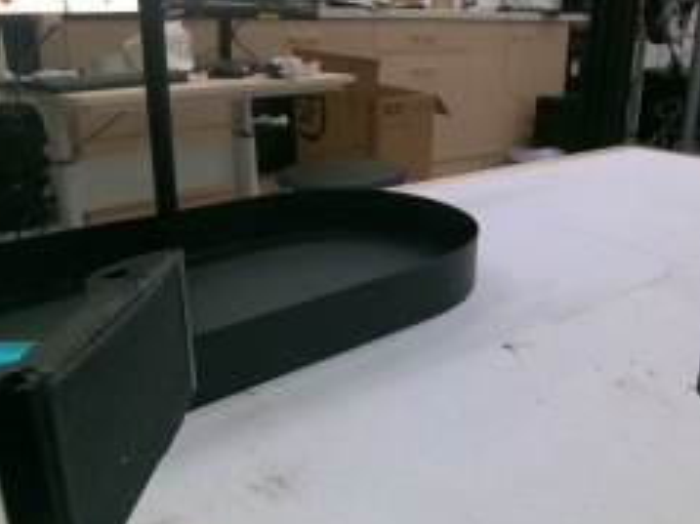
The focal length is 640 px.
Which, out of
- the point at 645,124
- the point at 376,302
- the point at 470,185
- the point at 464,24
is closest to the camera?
the point at 376,302

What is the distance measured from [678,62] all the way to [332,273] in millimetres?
3700

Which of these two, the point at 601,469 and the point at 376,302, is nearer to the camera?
the point at 601,469

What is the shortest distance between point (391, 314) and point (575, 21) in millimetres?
3595

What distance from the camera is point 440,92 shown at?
9.987ft

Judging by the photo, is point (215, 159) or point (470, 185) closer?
point (470, 185)

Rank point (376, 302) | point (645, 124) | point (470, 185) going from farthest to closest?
point (645, 124), point (470, 185), point (376, 302)

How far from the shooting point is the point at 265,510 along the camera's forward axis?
7.49 inches

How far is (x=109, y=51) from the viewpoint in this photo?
203.0 cm

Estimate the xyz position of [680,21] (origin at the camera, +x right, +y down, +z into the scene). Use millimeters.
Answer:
(1781, -1293, 3297)

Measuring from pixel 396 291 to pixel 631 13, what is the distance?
4.456ft

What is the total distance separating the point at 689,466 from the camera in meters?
0.202

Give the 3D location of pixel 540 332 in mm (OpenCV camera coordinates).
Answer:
(90, 33, 295)

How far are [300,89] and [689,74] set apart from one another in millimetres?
2675

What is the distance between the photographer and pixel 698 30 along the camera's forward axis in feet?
10.104

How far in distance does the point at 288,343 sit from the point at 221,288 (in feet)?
0.351

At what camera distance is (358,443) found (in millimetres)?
220

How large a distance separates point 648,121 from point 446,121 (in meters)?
1.337

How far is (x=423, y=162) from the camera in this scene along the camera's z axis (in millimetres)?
2408

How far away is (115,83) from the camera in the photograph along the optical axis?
1510 mm

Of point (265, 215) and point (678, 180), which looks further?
point (678, 180)

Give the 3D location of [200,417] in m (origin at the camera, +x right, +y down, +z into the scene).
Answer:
(-0.054, 0.057, 0.237)

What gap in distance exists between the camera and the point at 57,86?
4.630 ft
